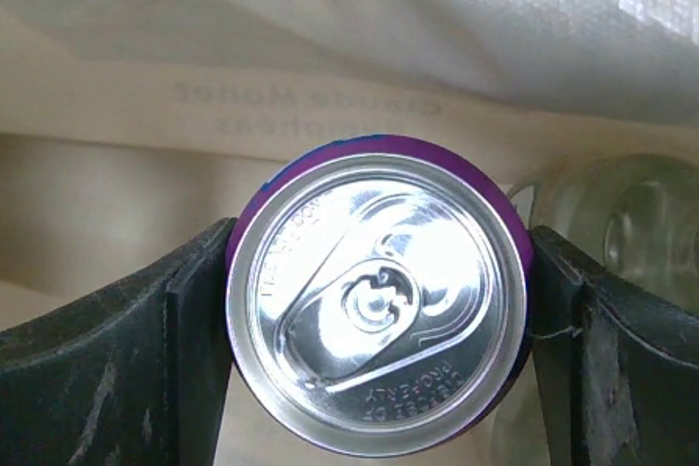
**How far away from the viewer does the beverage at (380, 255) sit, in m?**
The beverage at (380, 255) sits about 0.116 m away.

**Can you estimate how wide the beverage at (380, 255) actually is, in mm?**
Probably around 55 mm.

